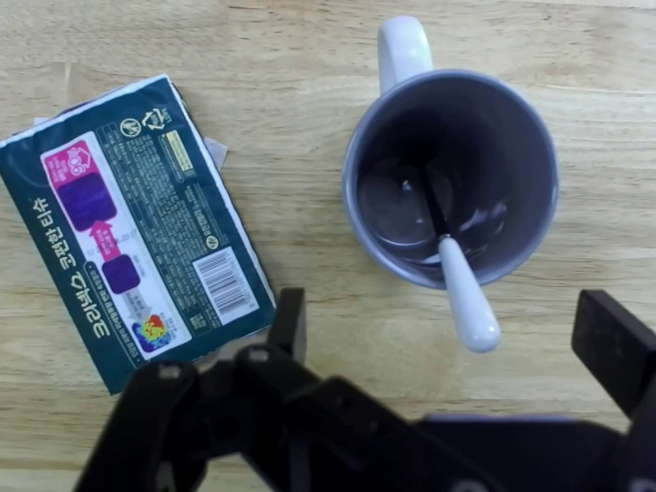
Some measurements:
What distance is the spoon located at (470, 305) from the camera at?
about 16.3 cm

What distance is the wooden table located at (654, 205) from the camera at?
about 31.6 cm

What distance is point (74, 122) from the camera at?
about 28.9 cm

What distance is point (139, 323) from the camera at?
about 29.1 cm

